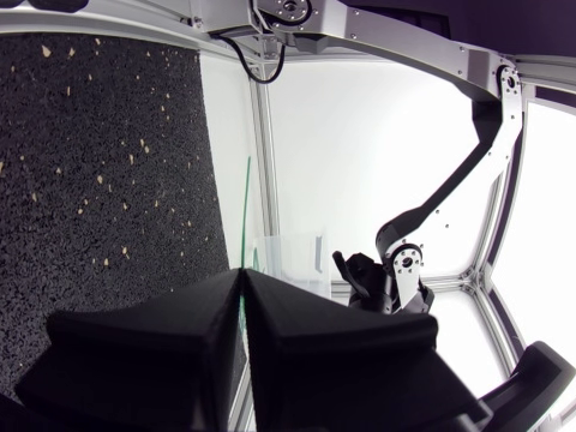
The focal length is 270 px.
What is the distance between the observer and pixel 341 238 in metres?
0.836

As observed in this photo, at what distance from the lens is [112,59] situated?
140 mm

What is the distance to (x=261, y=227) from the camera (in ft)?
2.490

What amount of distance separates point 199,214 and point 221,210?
0.112 metres

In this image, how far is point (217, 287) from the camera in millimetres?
77

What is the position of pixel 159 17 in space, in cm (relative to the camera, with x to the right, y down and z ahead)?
(-9.6, -15.8, 15.6)

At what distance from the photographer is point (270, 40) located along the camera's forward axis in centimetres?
54.6

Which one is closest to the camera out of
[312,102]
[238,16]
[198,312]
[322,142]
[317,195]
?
[198,312]

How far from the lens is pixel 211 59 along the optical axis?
14.05 inches

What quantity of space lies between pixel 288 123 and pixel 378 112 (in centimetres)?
24.4

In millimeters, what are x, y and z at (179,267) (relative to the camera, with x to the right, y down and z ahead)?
(-109, 53, 260)

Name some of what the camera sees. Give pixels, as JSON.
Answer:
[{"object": "tie", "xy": [244, 231]}]

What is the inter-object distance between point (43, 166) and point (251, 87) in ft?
1.955

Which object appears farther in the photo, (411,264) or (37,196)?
(411,264)

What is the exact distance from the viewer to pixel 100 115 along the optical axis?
0.456ft

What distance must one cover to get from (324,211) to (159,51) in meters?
0.658

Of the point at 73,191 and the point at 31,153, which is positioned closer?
the point at 31,153

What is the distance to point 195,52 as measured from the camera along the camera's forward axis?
270mm
